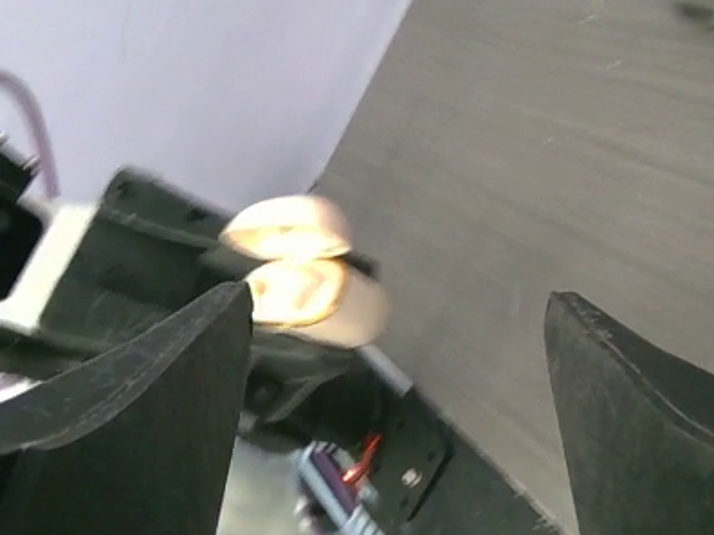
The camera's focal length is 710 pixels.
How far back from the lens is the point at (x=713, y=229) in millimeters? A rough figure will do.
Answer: 403 mm.
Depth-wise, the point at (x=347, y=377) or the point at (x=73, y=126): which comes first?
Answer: The point at (x=347, y=377).
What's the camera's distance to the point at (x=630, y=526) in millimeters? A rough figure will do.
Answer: 94 mm.
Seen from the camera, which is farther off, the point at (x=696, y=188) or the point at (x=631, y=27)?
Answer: The point at (x=631, y=27).
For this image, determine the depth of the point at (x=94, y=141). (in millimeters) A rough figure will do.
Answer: 704 mm.
